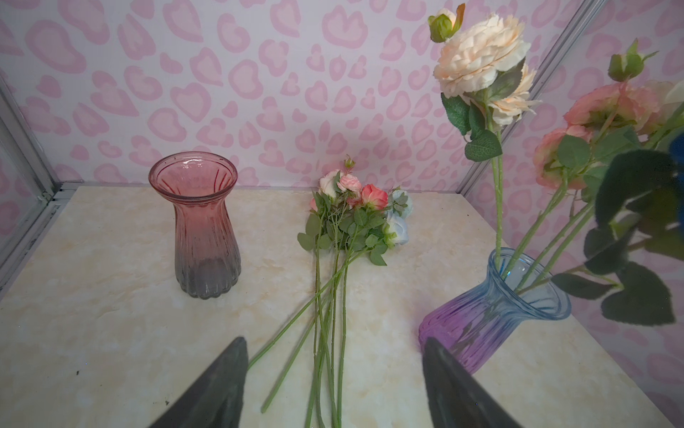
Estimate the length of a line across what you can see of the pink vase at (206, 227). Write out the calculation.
Actual size: about 22.2 cm
Edges: (186, 152), (225, 292)
Size in the image = sqrt((225 - 186)^2 + (292 - 152)^2) = 145 px
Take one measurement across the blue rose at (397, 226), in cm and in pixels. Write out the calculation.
Actual size: about 6.9 cm
Edges: (397, 214), (397, 244)
Size in the image = 244 - 214 = 30 px
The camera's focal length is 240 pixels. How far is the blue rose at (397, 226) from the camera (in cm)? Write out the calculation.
Distance from the camera = focal length * actual size / size in the image = 240 * 6.9 / 30 = 55.2 cm
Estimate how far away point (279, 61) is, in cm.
50.5
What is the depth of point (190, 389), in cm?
6.8
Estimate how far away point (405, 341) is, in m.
0.448
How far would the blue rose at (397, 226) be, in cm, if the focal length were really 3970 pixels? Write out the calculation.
Distance from the camera = focal length * actual size / size in the image = 3970 * 6.9 / 30 = 913.1 cm
